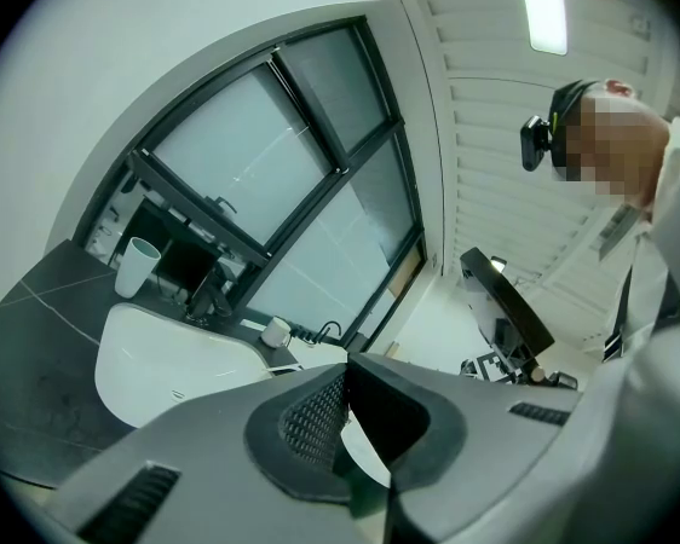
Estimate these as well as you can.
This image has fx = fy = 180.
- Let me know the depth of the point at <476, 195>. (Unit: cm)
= 172.7
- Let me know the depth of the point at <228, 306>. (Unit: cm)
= 40.6
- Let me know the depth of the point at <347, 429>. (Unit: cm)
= 78.0
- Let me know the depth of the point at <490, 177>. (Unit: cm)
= 140.9
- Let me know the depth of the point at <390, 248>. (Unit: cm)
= 223.9
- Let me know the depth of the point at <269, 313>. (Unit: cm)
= 136.7
